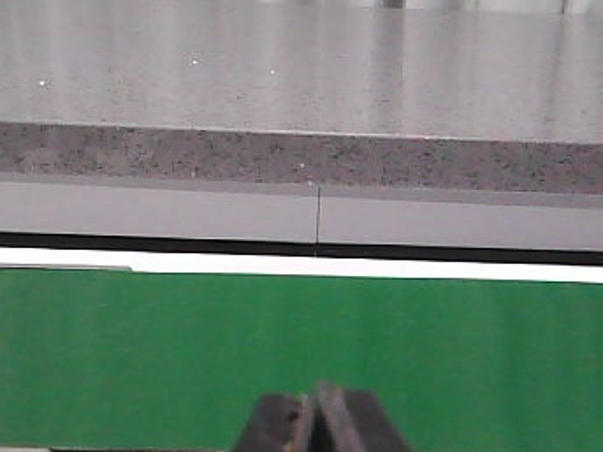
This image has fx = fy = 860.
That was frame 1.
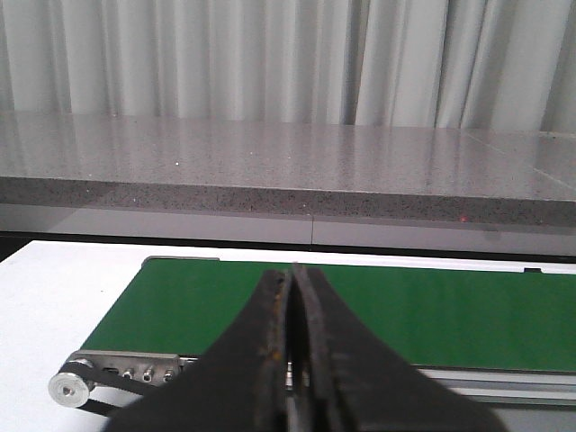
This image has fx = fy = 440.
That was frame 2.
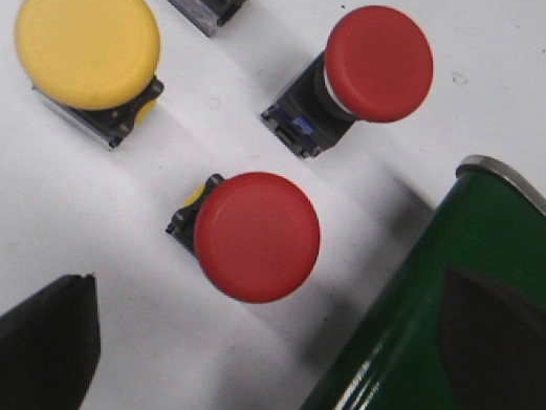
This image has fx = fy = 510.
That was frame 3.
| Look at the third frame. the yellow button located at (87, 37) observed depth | 140 millimeters |
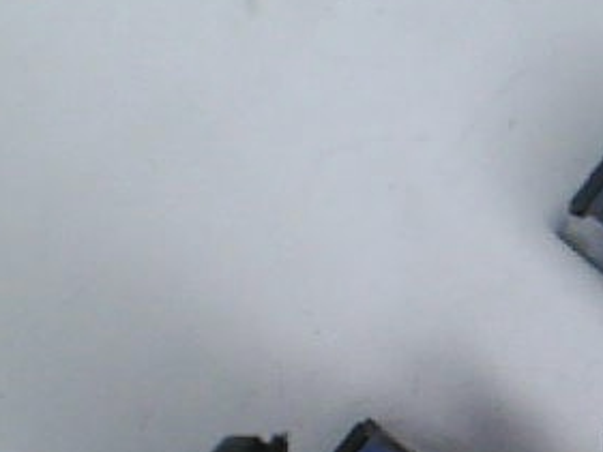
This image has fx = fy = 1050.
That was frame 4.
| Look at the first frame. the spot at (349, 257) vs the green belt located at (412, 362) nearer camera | the green belt located at (412, 362) |
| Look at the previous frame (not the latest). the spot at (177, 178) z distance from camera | 220 millimeters |
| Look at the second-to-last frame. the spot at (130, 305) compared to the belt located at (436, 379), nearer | the belt located at (436, 379) |
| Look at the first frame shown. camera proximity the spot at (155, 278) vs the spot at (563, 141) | the spot at (155, 278) |
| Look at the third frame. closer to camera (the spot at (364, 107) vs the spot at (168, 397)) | the spot at (364, 107) |
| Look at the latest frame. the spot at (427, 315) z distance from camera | 174 millimeters |
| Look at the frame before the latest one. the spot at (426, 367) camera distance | 171 millimeters |
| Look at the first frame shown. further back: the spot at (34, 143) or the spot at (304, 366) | the spot at (34, 143) |
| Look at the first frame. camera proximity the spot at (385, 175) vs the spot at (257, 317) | the spot at (257, 317) |
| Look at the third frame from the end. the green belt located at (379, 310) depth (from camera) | 379 millimeters |
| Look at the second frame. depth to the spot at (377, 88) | 1035 millimeters |
